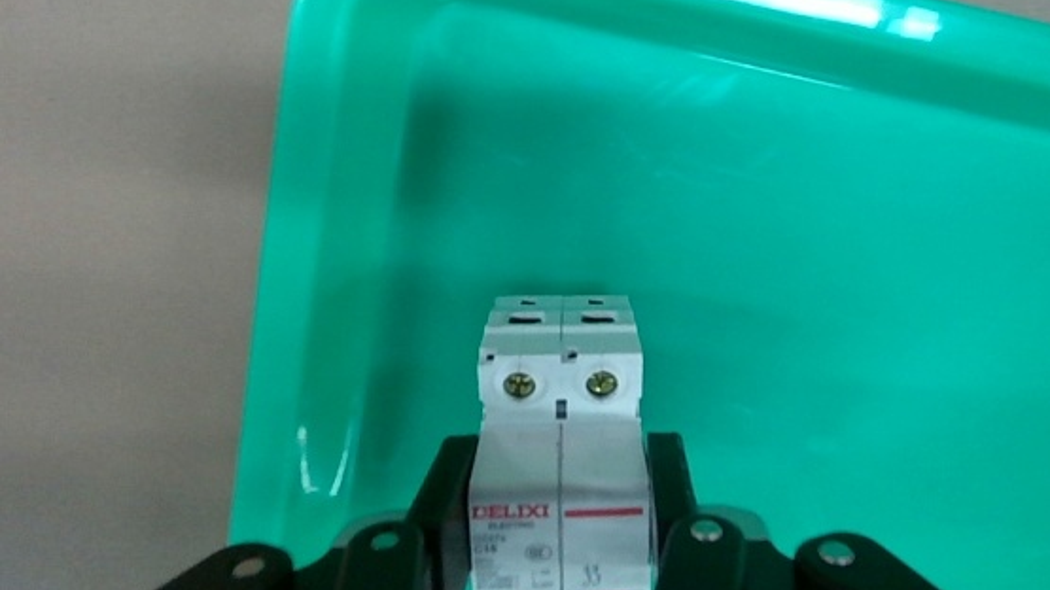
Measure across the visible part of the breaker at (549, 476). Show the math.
True size ≈ 3.5 cm
Edges: (472, 476), (647, 476)
Size in pixels = 647 - 472 = 175 px
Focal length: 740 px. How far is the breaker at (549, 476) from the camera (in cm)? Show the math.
Depth = focal length * true size / size in pixels = 740 * 3.5 / 175 = 14.8 cm
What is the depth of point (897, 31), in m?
0.176
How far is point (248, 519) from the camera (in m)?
0.206
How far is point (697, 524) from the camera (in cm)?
11.7
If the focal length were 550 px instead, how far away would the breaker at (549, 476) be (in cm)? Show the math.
Depth = focal length * true size / size in pixels = 550 * 3.5 / 175 = 11.0 cm
